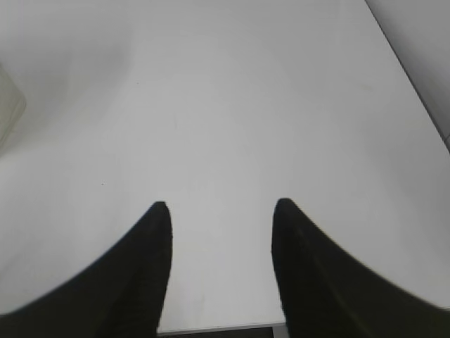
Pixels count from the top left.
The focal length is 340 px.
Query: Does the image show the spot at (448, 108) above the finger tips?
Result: yes
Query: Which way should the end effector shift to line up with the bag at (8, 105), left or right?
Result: left
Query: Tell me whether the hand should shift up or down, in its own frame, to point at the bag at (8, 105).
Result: down
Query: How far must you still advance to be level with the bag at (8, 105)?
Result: 327 millimetres
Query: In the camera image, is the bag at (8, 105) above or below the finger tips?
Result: above
